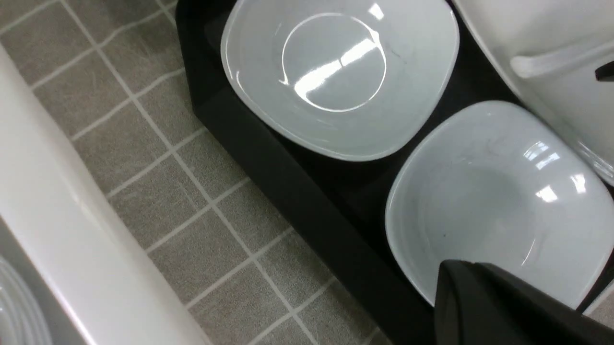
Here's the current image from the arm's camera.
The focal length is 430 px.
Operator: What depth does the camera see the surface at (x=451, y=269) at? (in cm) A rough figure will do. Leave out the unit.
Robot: 11
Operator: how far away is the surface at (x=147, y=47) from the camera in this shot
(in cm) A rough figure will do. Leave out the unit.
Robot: 26
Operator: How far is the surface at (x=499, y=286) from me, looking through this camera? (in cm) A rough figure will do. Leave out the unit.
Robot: 10
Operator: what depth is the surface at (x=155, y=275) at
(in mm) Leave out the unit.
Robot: 116
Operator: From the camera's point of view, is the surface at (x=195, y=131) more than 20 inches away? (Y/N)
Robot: N
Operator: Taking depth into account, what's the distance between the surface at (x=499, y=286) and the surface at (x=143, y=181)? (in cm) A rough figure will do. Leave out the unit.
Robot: 20
